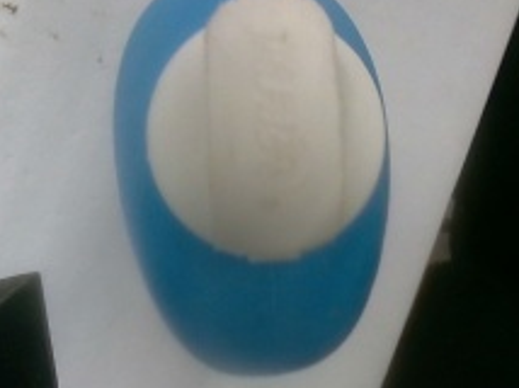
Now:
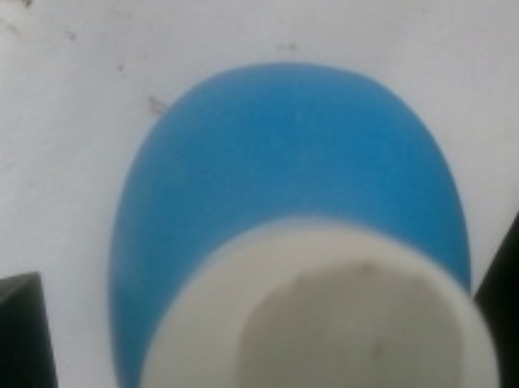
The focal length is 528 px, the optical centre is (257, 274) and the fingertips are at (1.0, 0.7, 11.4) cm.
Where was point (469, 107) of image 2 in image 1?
[409, 69]
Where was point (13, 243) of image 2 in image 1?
[16, 225]
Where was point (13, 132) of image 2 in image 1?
[8, 125]
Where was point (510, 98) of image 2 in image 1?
[444, 57]
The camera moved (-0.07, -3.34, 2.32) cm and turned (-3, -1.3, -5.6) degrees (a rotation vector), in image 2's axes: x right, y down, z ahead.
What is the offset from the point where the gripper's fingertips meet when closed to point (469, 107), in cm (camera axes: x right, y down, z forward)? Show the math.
Match in image 1: (409, 69)
Lens distortion: small
With the camera's turn undone = (409, 69) rotated by (3, 1.3, 5.6) degrees = (447, 52)
Shift in y = 52 - 107 = -55 px
Pixels from centre = 52 - 274 = -222 px
Depth = (focal length * move down - pixels from centre * move ahead) / shift = (528 * (-3.34) - (-222) * 2.32) / (-55) = (-1763.52 - (-515.04)) / (-55) = -1248.48 / (-55) = 22.7 cm
Right of the camera = (x - centre x) * depth / focal length = (469 - 257) * 22.7 / 528 = 9.1 cm
Down from the camera = (y - centre y) * depth / focal length = (107 - 274) * 22.7 / 528 = -7.2 cm
From the fingertips = (right, down, depth) - fingertips = (9.1, -7.2, 22.7) - (1.0, 0.7, 11.4) = (8.1, -7.9, 11.3) cm
Between the fingers? no
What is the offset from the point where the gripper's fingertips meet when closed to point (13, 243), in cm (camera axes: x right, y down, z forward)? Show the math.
Match in image 1: (16, 225)
Lens distortion: small
With the camera's turn undone = (16, 225) rotated by (3, 1.3, 5.6) degrees = (36, 175)
Shift in y = 175 - 243 = -68 px
Pixels from centre = 175 - 274 = -99 px
Depth = (focal length * move down - pixels from centre * move ahead) / shift = (528 * (-3.34) - (-99) * 2.32) / (-68) = (-1763.52 - (-229.68)) / (-68) = -1533.84 / (-68) = 22.6 cm
Right of the camera = (x - centre x) * depth / focal length = (13 - 257) * 22.6 / 528 = -10.4 cm
Down from the camera = (y - centre y) * depth / focal length = (243 - 274) * 22.6 / 528 = -1.3 cm
From the fingertips = (right, down, depth) - fingertips = (-10.4, -1.3, 22.6) - (1.0, 0.7, 11.4) = (-11.4, -2.0, 11.2) cm
Between the fingers? no
